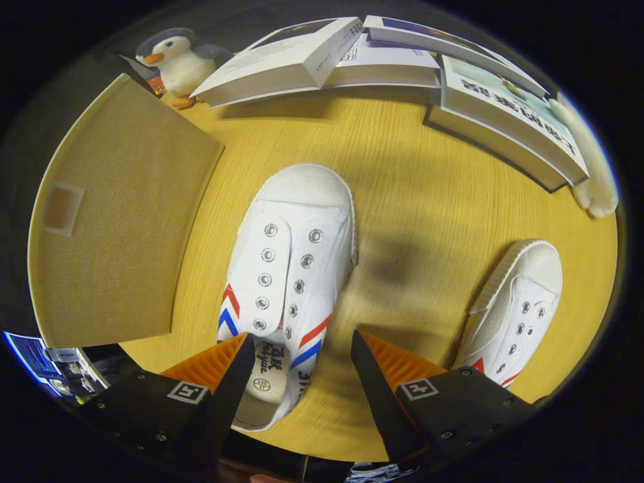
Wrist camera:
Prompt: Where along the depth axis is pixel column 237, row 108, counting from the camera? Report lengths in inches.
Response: 9.3 in

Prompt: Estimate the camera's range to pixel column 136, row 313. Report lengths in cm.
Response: 15.0 cm

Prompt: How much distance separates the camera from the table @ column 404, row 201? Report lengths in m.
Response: 0.171 m

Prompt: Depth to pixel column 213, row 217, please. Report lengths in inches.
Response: 8.1 in

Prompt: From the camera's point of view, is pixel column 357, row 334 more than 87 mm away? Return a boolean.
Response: true

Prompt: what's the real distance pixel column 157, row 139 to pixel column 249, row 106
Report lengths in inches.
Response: 6.1 in

